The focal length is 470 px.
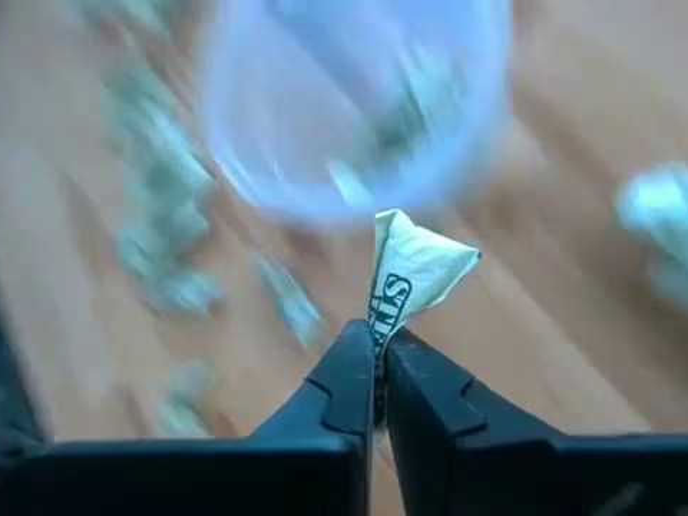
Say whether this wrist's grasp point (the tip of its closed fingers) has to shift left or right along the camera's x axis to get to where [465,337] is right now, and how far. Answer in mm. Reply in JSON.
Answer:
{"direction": "right", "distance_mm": 43}

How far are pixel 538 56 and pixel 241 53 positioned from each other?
0.554ft

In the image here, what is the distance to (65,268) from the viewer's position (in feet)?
1.125

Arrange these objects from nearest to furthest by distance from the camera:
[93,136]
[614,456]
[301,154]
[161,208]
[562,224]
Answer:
[614,456] → [562,224] → [301,154] → [161,208] → [93,136]

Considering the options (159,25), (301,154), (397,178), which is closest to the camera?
(397,178)

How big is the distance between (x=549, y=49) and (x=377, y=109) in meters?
0.079

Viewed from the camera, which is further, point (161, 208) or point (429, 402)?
point (161, 208)

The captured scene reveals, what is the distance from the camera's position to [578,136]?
18.6 centimetres

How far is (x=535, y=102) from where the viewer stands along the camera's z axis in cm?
19.5

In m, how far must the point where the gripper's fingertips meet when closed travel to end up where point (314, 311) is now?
0.125

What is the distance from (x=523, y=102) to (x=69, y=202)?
32.4 centimetres

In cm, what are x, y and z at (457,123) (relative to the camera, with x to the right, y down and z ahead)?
(5.1, -6.0, 20.7)

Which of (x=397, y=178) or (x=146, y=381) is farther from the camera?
(x=146, y=381)

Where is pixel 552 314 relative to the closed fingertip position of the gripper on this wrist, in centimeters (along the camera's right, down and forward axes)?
(7.3, 0.4, 7.4)

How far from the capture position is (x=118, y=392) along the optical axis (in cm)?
30.1

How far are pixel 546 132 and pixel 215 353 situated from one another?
202 millimetres

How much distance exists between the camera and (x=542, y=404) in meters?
0.182

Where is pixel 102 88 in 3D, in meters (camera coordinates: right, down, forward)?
(-0.181, -0.127, 0.343)

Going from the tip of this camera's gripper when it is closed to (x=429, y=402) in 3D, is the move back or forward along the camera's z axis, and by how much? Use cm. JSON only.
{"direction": "back", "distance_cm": 4.1}

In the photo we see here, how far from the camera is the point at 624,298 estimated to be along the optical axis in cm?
17.2

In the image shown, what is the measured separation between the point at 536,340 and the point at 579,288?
0.026m

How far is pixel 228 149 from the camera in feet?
0.899

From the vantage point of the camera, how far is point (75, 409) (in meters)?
0.320

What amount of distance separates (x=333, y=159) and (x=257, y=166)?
0.050m

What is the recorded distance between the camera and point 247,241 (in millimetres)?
261

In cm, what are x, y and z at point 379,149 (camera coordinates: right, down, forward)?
(1.7, -5.2, 22.6)

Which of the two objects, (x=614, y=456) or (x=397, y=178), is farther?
(x=397, y=178)
